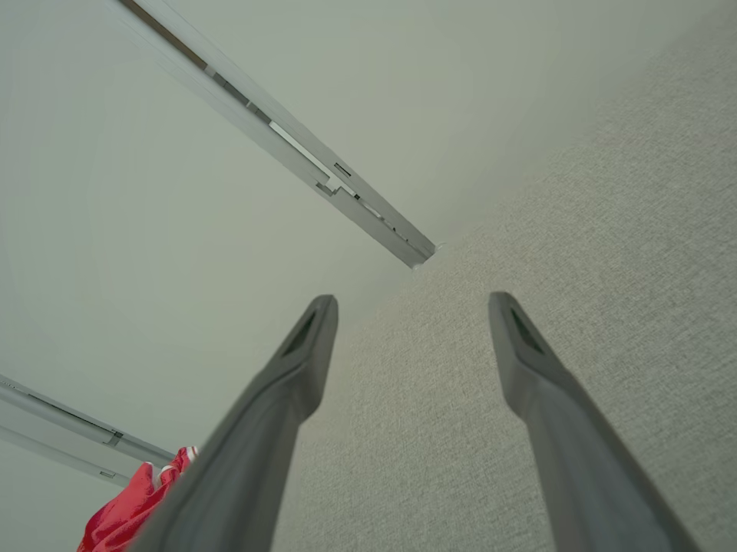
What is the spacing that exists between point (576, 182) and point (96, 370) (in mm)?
1191

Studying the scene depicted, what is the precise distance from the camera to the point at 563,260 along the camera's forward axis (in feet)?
0.885

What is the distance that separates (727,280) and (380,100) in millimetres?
589

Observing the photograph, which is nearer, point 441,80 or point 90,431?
point 441,80

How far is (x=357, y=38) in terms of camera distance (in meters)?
0.604

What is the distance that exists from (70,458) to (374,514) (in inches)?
49.11

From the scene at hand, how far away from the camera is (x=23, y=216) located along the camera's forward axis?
0.807 meters

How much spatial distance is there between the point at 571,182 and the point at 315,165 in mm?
498

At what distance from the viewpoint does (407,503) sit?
9.82 inches

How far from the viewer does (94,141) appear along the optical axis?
0.719m

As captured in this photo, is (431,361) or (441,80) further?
(441,80)

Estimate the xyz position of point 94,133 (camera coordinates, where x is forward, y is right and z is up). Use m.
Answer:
(0.712, -0.500, 0.260)

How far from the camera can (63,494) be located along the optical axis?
116.2cm

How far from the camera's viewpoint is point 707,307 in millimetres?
173

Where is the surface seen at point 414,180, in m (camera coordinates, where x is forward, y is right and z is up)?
(0.717, 0.090, 0.183)

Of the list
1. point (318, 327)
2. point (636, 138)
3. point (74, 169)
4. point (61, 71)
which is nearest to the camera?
point (318, 327)

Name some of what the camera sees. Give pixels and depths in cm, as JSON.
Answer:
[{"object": "garment", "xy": [130, 510], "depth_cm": 49.8}]

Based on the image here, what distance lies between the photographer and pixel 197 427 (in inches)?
44.50
